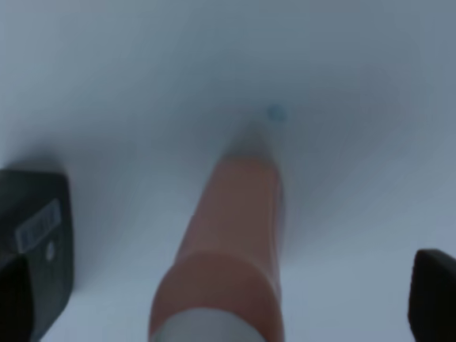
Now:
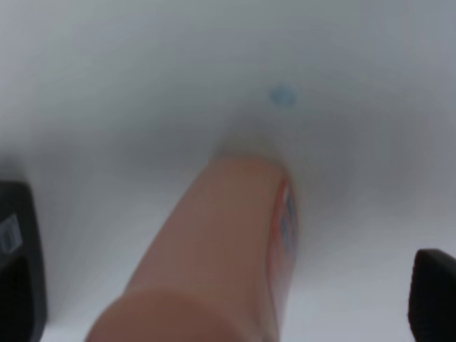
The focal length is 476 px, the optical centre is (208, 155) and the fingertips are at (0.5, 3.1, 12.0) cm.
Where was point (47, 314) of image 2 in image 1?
[74, 283]
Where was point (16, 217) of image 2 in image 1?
[58, 201]
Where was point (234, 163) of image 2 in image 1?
[238, 163]
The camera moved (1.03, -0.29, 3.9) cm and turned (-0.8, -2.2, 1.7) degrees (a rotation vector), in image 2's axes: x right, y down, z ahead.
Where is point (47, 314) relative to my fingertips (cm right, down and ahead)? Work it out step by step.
Match in image 1: (74, 283)
Lens distortion: small
Corrected for the turn = (74, 283) rotated by (0.8, 2.2, -1.7) degrees = (98, 278)
Disparity in x = 98 - 47 = 51 px
Pixels from centre = 98 - 208 = -110 px
Depth = (focal length * move right - pixels from centre * move ahead) / disparity = (476 * 1.03 - (-110) * 3.9) / 51 = (490.28 - (-429)) / 51 = 919.28 / 51 = 18.0 cm
Right of the camera = (x - centre x) * depth / focal length = (47 - 208) * 18.0 / 476 = -6.1 cm
Down from the camera = (y - centre y) * depth / focal length = (314 - 155) * 18.0 / 476 = 6.0 cm
From the fingertips = (right, down, depth) - fingertips = (-6.1, 6.0, 18.0) - (0.5, 3.1, 12.0) = (-6.6, 2.9, 6.0) cm
Between the fingers? no
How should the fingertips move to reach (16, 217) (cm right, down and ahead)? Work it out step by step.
Match in image 1: (58, 201)
Lens distortion: small
Corrected for the turn = (58, 201) rotated by (0.8, 2.2, -1.7) degrees = (79, 198)
Disparity in x = 79 - 16 = 63 px
Pixels from centre = 79 - 208 = -129 px
Depth = (focal length * move right - pixels from centre * move ahead) / disparity = (476 * 1.03 - (-129) * 3.9) / 63 = (490.28 - (-503.1)) / 63 = 993.38 / 63 = 15.8 cm
Right of the camera = (x - centre x) * depth / focal length = (16 - 208) * 15.8 / 476 = -6.4 cm
Down from the camera = (y - centre y) * depth / focal length = (217 - 155) * 15.8 / 476 = 2.1 cm
From the fingertips = (right, down, depth) - fingertips = (-6.4, 2.1, 15.8) - (0.5, 3.1, 12.0) = (-6.9, -1.0, 3.8) cm
Between the fingers? no
